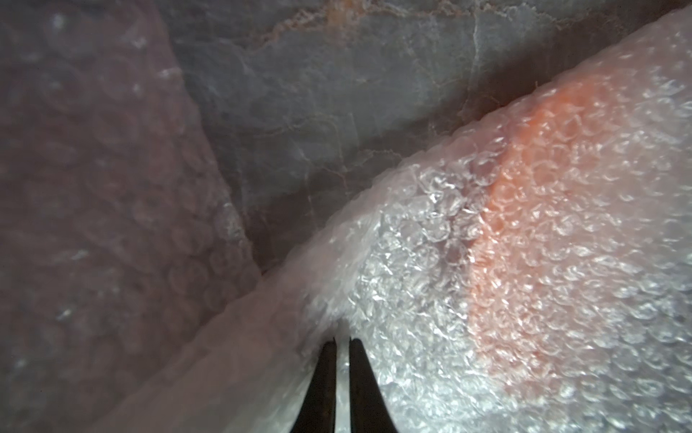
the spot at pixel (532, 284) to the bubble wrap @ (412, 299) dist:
5.0 cm
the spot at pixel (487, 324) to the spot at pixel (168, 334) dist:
11.7 cm
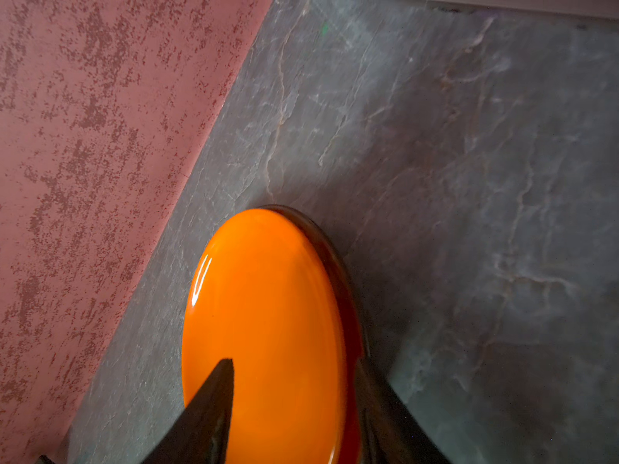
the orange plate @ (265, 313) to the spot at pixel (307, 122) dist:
13.3 cm
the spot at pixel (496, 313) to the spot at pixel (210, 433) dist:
10.6 cm
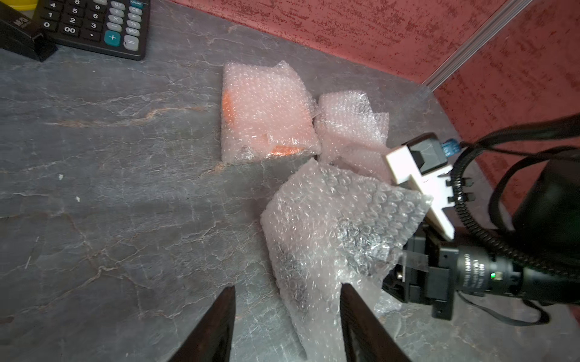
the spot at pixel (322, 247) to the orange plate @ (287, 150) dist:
15.6 cm
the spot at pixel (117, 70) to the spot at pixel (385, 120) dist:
45.9 cm
